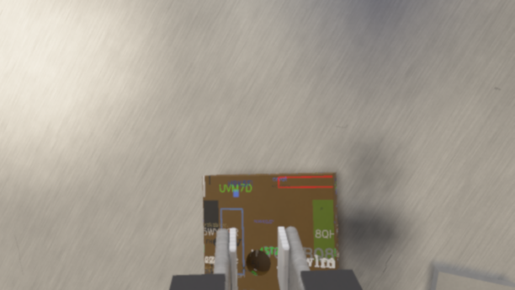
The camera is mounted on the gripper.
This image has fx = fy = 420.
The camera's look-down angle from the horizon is 76 deg.
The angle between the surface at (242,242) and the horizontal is 0 deg.
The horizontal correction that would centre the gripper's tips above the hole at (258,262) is 0.02 meters.
